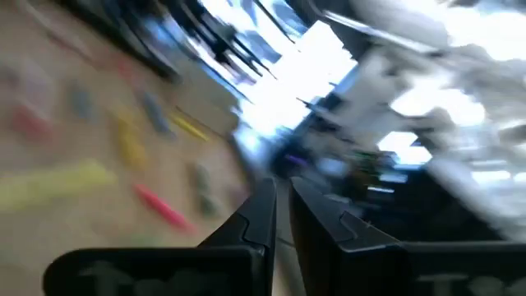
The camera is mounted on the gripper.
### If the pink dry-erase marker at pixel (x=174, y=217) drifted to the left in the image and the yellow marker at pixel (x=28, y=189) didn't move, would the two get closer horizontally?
yes

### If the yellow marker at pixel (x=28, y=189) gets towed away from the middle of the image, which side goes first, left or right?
left

